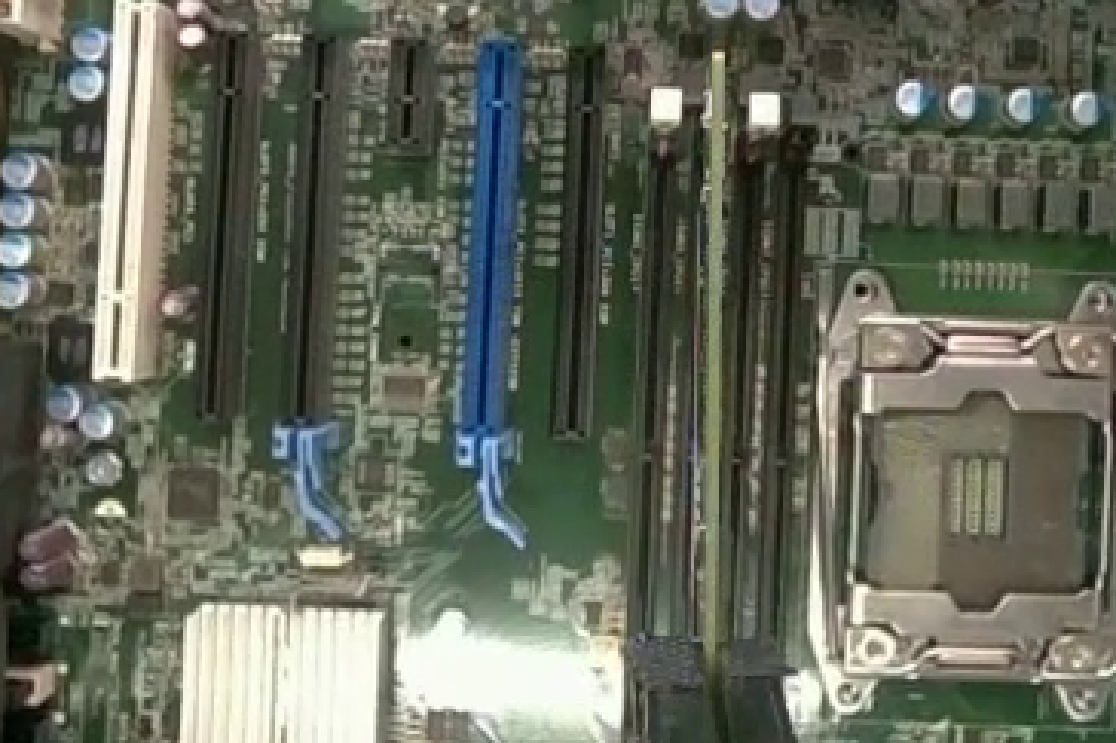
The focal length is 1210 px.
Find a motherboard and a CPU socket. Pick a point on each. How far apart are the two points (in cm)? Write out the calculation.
Motherboard: at (539, 273), depth ≈ 28.2 cm
CPU socket: at (979, 527), depth ≈ 28.0 cm
Offset across the image ≈ 11.8 cm
Depth offset = 28.2 - 28.0 = 0.2 cm
Total distance = sqrt(offset across the image^2 + depth offset^2) = sqrt(11.8^2 + 0.2^2) = 11.8 cm
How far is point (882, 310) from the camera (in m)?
0.28
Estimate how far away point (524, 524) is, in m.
0.28
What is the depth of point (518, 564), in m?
0.28
